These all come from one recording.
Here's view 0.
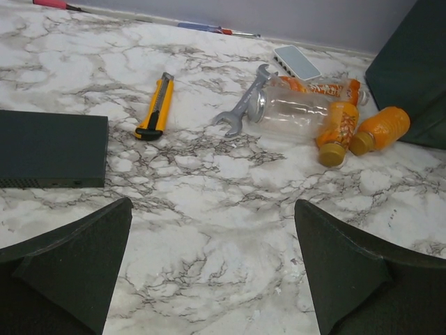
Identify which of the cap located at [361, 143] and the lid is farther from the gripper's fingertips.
cap
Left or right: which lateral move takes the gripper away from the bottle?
left
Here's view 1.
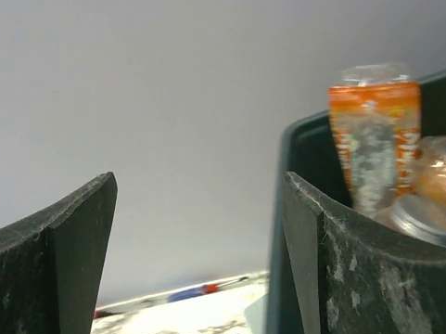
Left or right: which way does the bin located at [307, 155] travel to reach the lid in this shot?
right
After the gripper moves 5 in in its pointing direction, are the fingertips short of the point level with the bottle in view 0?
Yes.
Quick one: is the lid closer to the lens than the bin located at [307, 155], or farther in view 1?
closer
